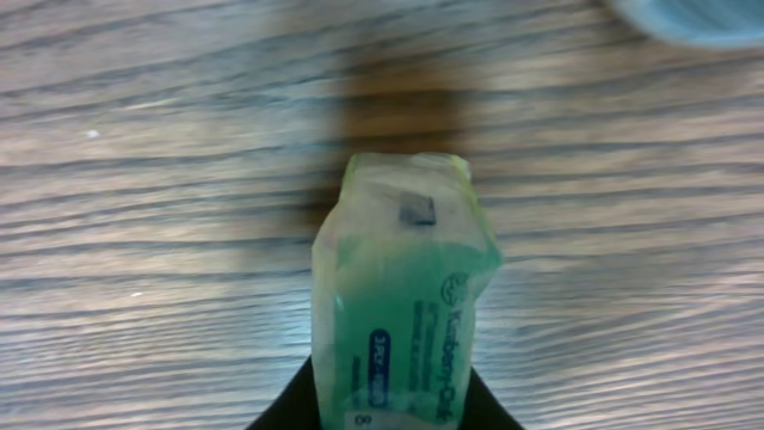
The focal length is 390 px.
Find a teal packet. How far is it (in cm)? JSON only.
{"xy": [407, 256], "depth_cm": 6.0}
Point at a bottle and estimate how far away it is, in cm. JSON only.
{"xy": [714, 24], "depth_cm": 8.2}
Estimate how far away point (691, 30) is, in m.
0.08
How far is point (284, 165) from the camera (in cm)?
9.3
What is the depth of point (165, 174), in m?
0.09
